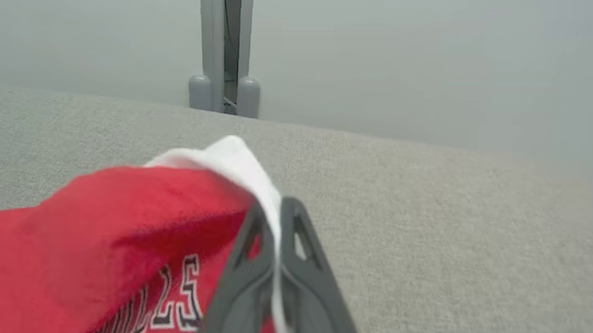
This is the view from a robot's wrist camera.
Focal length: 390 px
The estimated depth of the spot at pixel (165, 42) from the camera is 63.7 centimeters.
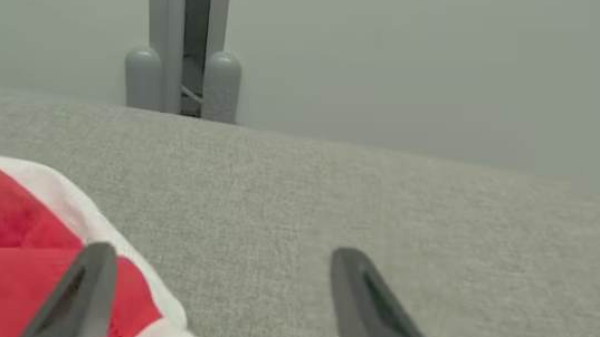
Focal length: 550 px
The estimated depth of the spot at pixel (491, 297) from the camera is 20.4 centimeters.
